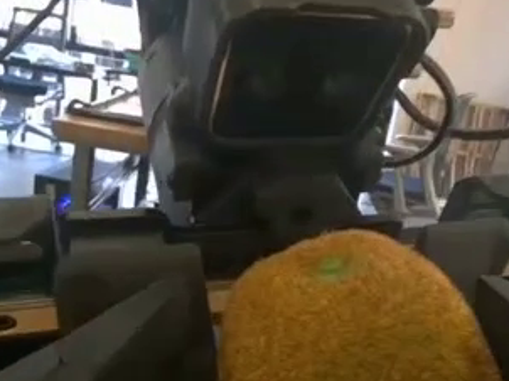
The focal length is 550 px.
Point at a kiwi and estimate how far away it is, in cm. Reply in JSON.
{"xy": [356, 378], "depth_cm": 8.0}
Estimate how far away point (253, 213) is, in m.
0.148
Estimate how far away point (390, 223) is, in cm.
15.1
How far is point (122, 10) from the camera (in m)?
3.614
